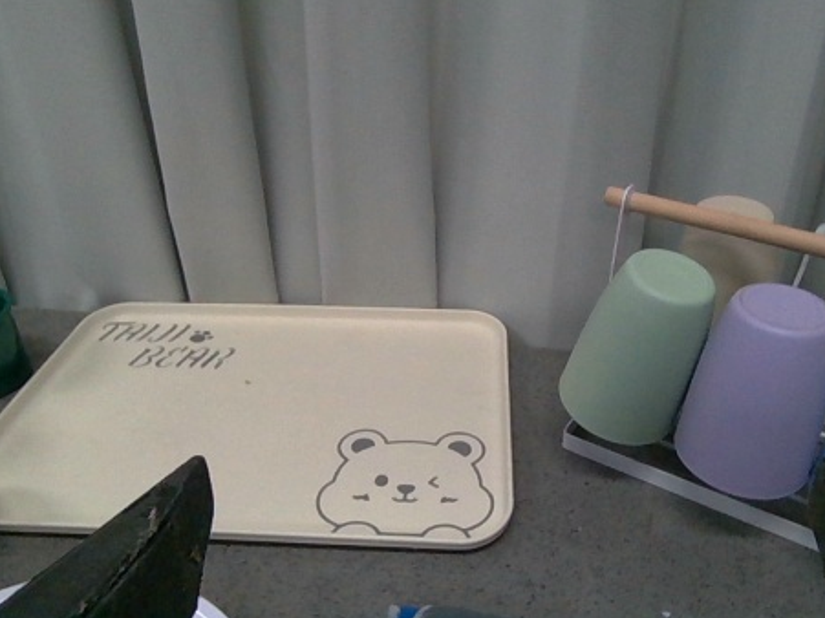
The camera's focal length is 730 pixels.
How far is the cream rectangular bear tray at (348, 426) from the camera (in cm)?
55.3
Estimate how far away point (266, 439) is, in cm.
52.7
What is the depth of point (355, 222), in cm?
60.6
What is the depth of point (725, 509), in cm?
46.6
